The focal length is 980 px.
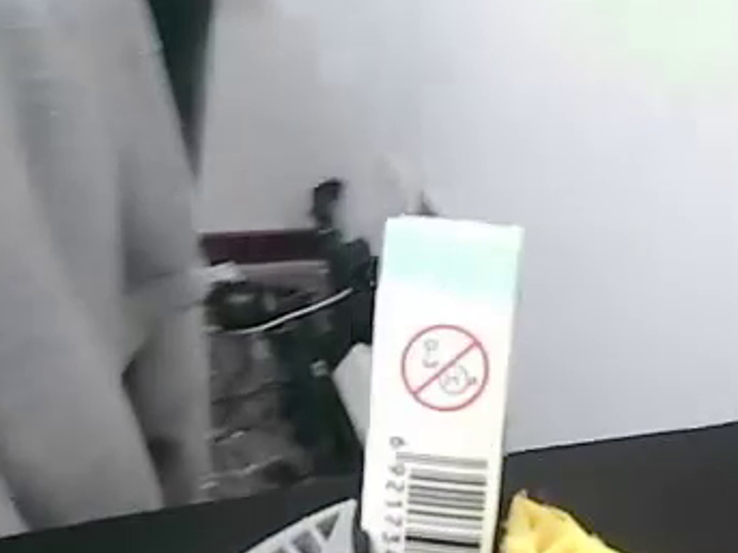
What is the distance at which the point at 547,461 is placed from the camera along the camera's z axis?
22.51 inches

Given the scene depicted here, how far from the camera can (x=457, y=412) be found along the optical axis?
131 mm

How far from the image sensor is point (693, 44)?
846mm

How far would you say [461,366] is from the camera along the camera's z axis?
130mm

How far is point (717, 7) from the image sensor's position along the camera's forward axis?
0.82m

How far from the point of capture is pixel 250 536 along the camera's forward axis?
0.51 m

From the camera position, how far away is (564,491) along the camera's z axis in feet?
1.82

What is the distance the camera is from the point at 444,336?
130 millimetres

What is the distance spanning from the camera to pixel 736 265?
84.0 centimetres
